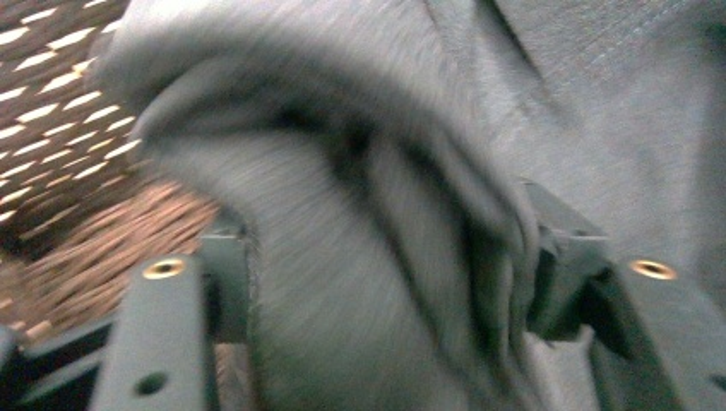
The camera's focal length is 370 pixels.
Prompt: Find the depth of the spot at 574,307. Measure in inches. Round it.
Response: Along the camera's viewing axis, the spot at 574,307 is 3 in out.

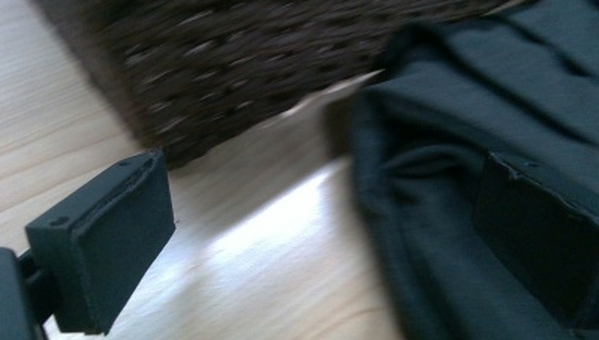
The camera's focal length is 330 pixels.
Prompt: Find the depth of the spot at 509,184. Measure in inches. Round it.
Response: Along the camera's viewing axis, the spot at 509,184 is 3 in out.

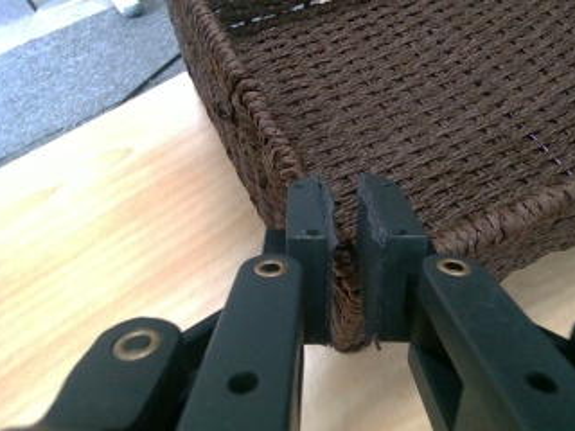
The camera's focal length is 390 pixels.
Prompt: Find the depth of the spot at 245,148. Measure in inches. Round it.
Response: Along the camera's viewing axis, the spot at 245,148 is 8 in out.

